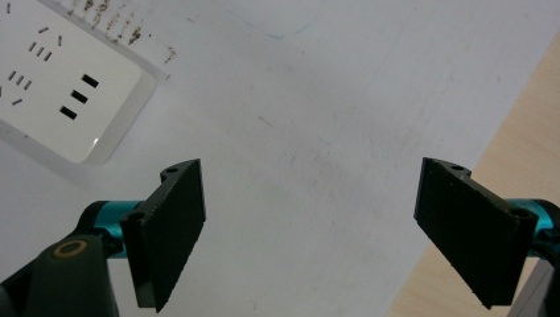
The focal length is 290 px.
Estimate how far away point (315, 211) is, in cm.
24.5
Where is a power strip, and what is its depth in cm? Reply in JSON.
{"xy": [60, 93], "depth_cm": 20.7}
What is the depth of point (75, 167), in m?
0.234
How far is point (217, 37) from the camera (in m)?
0.242
